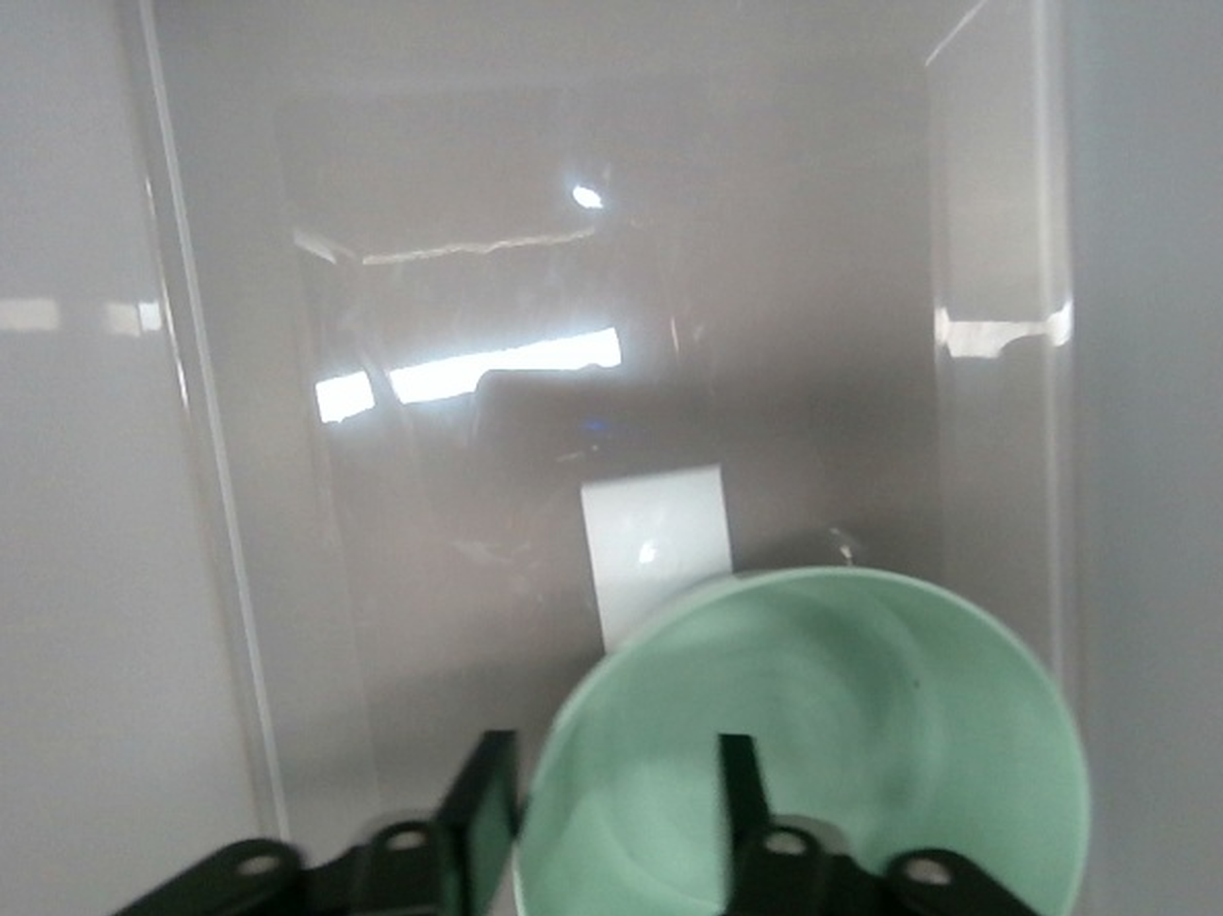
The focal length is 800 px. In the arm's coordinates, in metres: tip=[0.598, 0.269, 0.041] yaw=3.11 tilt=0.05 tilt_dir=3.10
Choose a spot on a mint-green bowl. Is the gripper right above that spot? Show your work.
Mint-green bowl: pixel (910, 727)
Going straight down, the gripper lands at: (618, 734)
Offset right in the image ≈ 0.076 m
Offset up in the image ≈ -0.001 m
Image right, in the arm's axes = (cos(yaw), sin(yaw)) = (cos(3.11), sin(3.11)) = (-1.000, 0.032)
Image up, in the arm's axes = (-sin(yaw), cos(yaw)) = (-0.032, -1.000)
Move = offset right × image right + offset up × image up = 0.076 × (-1.000, 0.032) + (-0.001) × (-0.032, -1.000) = (-0.076, 0.003) m
Goal = tip + move = (0.598, 0.269) + (-0.076, 0.003) = (0.522, 0.272) m
Length of the move = √((-0.076)² + 0.003²) = 0.076 m
Lined up (within 0.02 m)? 0.076 ≥ 0.02, so no
